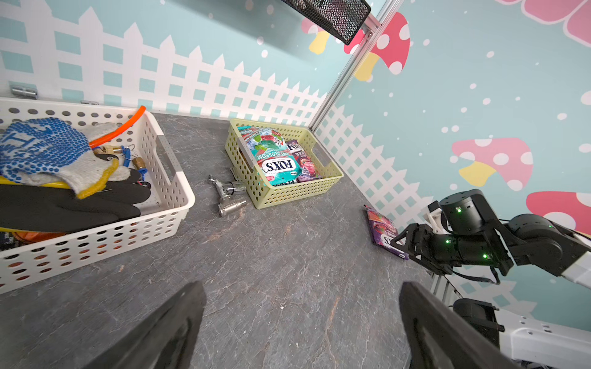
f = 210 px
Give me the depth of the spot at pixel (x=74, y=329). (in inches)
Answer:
9 in.
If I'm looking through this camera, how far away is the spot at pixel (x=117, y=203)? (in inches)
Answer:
10 in.
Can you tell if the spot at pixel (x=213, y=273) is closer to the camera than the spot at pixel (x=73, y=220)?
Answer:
No.
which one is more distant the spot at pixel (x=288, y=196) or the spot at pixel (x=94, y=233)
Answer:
The spot at pixel (x=288, y=196).
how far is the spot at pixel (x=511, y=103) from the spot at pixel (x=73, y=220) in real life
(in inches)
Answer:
36 in.
